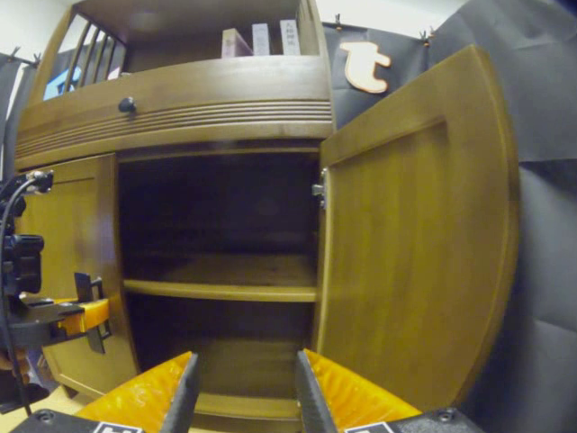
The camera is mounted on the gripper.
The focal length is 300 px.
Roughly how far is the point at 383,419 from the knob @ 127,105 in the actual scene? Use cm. 43.9 cm
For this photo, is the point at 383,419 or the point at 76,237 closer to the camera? the point at 383,419
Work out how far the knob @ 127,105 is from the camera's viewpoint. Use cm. 32.6 cm
